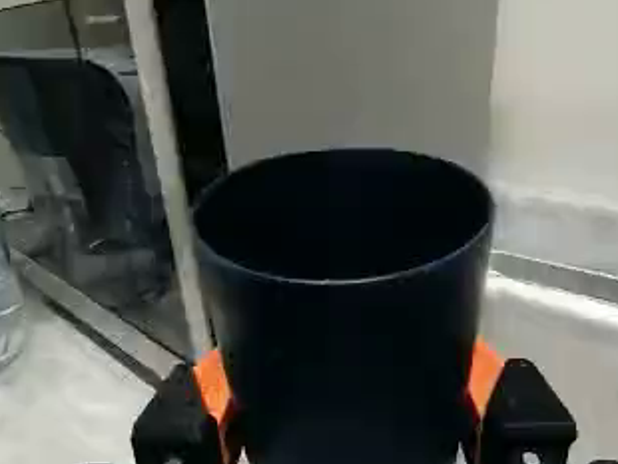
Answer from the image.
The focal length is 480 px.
In camera coordinates, pixel [276, 50] has a depth of 27.8 centimeters.
In camera coordinates, pixel [184, 150] has a depth of 25.3 centimeters.
In camera coordinates, pixel [511, 427] has a depth of 11.5 centimeters.
